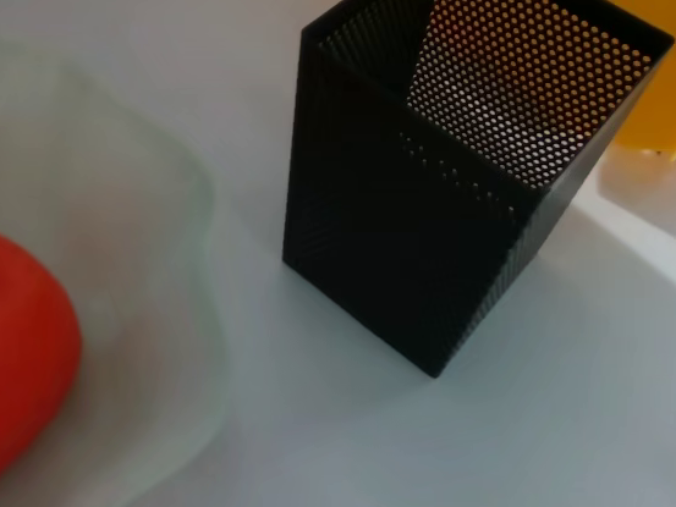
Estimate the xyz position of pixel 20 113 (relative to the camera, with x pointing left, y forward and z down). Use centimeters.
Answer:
(10.4, 24.4, -4.6)

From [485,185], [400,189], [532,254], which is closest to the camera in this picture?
[485,185]

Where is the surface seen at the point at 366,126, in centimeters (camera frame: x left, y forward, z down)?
(-0.7, 18.9, -3.2)

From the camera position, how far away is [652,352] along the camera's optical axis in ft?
0.883

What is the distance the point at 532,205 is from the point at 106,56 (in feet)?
0.719

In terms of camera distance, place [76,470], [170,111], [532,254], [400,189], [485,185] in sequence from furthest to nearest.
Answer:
[170,111], [532,254], [76,470], [400,189], [485,185]

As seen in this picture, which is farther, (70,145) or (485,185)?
(70,145)

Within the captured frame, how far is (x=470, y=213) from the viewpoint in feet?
0.603

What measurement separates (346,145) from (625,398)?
137 mm

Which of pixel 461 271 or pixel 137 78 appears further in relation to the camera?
pixel 137 78

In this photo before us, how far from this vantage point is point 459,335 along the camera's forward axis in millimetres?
225

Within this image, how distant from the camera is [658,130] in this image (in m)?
0.280

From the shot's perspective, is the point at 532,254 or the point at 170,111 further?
the point at 170,111

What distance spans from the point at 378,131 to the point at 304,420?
104 millimetres

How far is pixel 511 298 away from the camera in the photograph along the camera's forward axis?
275 mm

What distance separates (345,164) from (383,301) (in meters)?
0.055

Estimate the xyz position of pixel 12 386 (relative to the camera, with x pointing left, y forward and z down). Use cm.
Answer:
(8.2, 19.0, 3.4)

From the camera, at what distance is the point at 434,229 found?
19.7 cm

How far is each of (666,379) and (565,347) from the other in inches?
1.41

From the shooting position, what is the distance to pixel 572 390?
258 mm

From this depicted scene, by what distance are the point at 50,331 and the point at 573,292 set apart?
0.183m

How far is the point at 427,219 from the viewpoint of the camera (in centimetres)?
19.7

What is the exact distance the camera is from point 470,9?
23.2 centimetres
